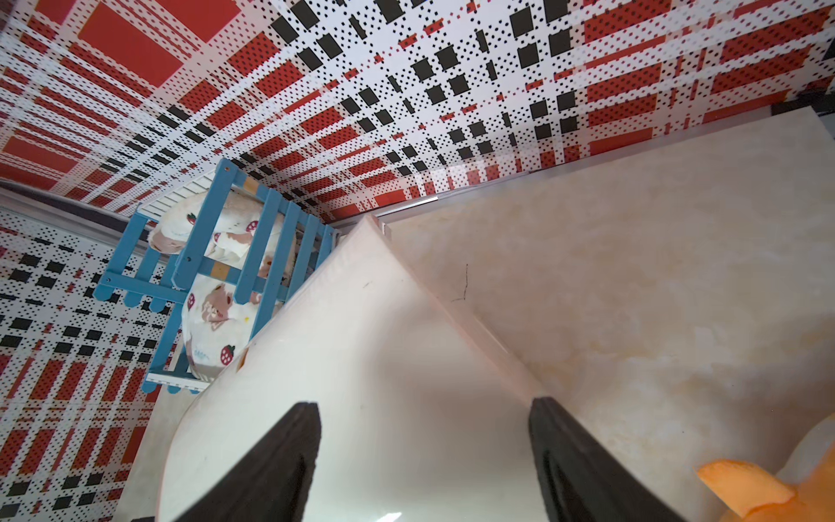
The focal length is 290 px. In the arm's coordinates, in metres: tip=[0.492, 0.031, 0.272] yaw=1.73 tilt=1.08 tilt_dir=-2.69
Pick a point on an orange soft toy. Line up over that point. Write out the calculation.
Orange soft toy: pixel (761, 497)
Going straight down, the gripper lands at: (442, 425)
Gap right in the picture ≈ 0.128 m
Gap up in the picture ≈ -0.030 m
Picture right, in the arm's axes = (cos(yaw), sin(yaw)) = (cos(1.73), sin(1.73)) = (-0.159, 0.987)
Picture up, in the arm's axes = (-sin(yaw), cos(yaw)) = (-0.987, -0.159)
Move = gap right * picture right + gap up * picture up = 0.128 * (-0.159, 0.987) + (-0.030) * (-0.987, -0.159) = (0.009, 0.131) m
Goal = tip + move = (0.492, 0.031) + (0.009, 0.131) = (0.501, 0.162) m
Distance to move = sqrt(0.009^2 + 0.131^2) = 0.131 m
Lined up before moving (within 0.02 m)? 0.131 >= 0.02, so no
